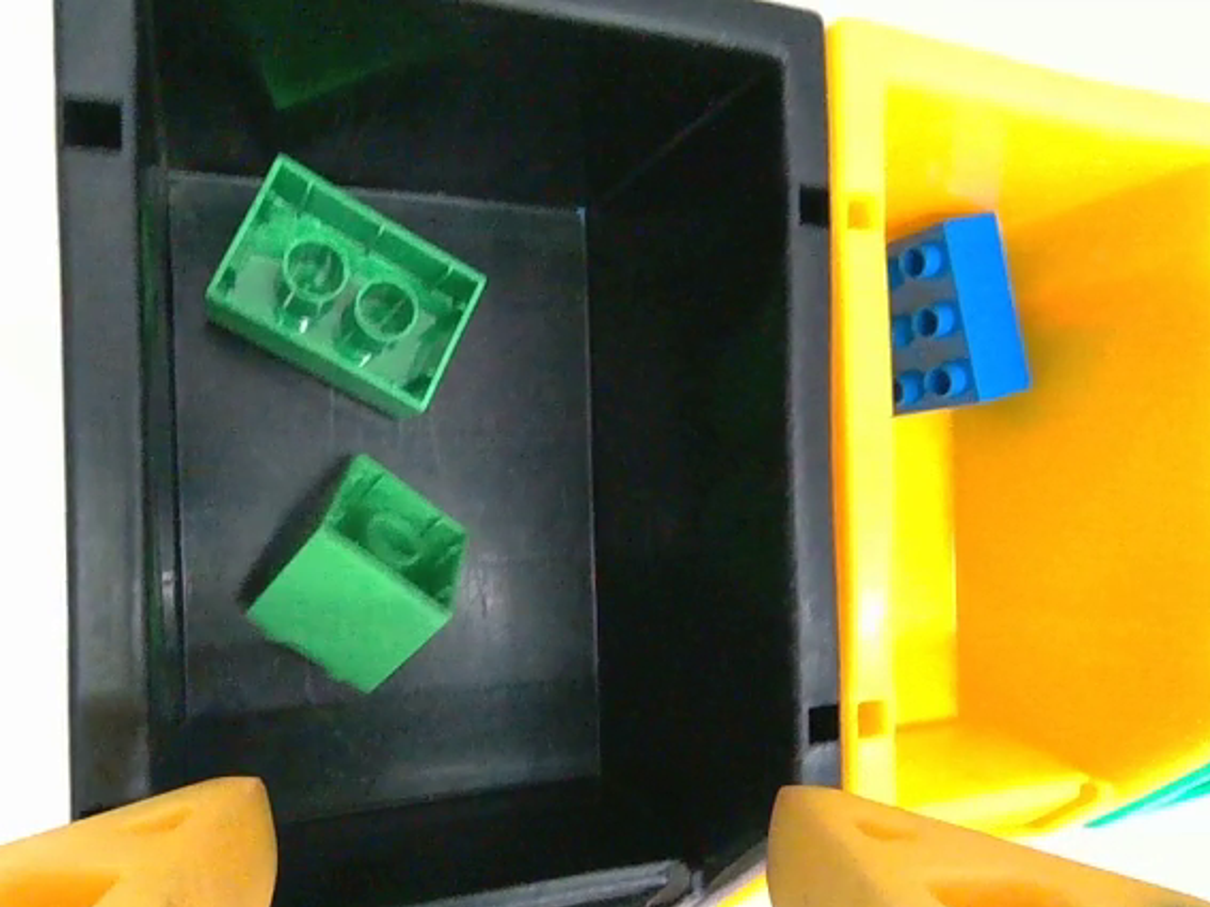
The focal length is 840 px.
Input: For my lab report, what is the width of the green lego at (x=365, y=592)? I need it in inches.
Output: 1.2 in
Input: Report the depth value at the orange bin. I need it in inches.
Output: 9.2 in
